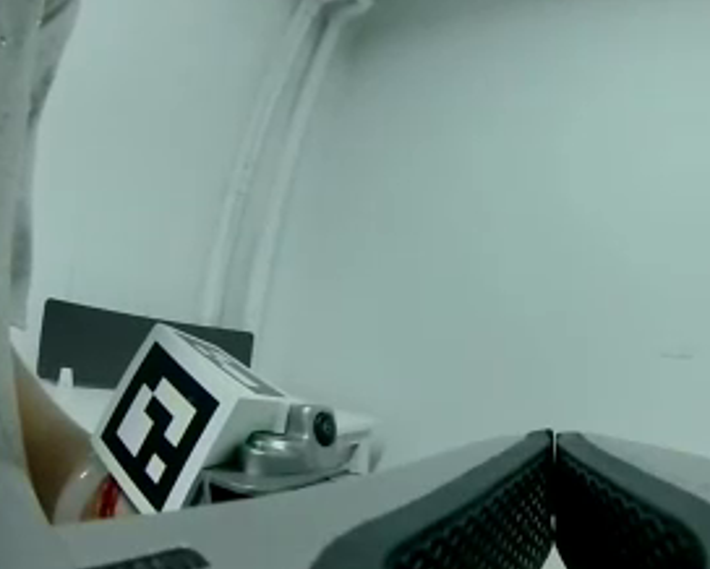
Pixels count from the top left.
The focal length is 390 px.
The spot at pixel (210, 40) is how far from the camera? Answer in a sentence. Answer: The spot at pixel (210, 40) has a depth from the camera of 1.96 m.
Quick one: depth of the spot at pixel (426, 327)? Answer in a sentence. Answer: The camera depth at the spot at pixel (426, 327) is 1.74 m.
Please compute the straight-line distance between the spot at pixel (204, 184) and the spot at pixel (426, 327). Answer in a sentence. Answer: The vector from the spot at pixel (204, 184) to the spot at pixel (426, 327) has a length of 1.33 m.
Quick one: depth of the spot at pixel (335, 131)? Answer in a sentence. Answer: The spot at pixel (335, 131) appears at a camera distance of 2.36 m.
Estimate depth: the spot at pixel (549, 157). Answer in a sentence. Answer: The distance from the camera to the spot at pixel (549, 157) is 1.45 m.
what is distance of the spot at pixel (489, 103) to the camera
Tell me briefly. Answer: The spot at pixel (489, 103) sits 1.70 m from the camera.
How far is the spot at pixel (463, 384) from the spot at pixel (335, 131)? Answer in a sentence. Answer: The 3D distance between the spot at pixel (463, 384) and the spot at pixel (335, 131) comes to 1.62 m.
